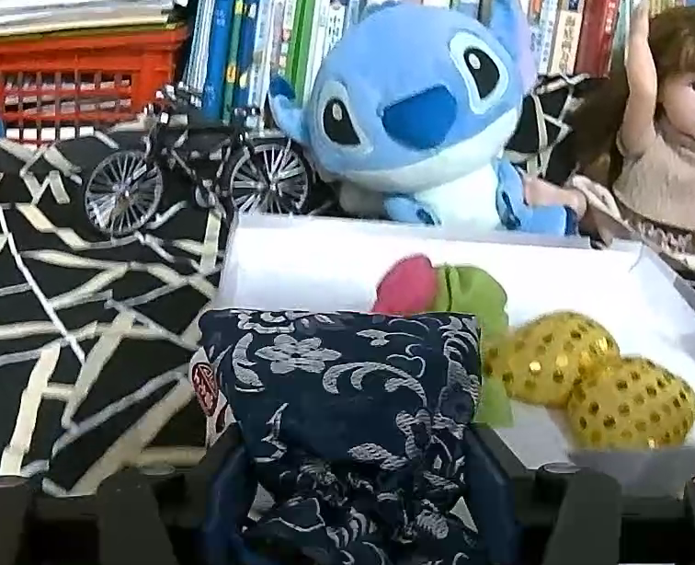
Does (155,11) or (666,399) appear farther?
(155,11)

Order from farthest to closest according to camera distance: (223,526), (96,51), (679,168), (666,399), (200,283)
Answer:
(679,168) > (96,51) > (200,283) > (666,399) > (223,526)

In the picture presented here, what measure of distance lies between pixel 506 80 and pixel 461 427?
351 mm

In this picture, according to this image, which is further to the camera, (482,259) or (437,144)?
(482,259)

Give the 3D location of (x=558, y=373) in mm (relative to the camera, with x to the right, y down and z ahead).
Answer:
(107, 46, 335)

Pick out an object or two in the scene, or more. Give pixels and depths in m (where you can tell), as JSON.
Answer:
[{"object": "navy floral pouch", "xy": [341, 402], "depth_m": 0.139}, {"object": "white box", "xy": [692, 322], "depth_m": 0.415}, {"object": "green scrunchie", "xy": [474, 296]}]

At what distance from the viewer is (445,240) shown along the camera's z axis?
0.464m

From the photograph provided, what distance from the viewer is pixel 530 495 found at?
0.339 feet

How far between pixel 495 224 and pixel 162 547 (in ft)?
1.403

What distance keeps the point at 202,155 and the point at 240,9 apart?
0.116 meters

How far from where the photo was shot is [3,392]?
30.2cm

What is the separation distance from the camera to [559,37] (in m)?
0.573

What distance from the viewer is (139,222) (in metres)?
0.487

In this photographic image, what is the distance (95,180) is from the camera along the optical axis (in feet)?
1.473

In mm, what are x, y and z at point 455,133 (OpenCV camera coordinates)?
(69, -95, 431)

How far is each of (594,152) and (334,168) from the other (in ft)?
0.804

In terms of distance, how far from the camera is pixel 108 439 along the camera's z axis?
0.286m

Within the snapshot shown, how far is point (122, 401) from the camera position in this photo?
0.312 meters
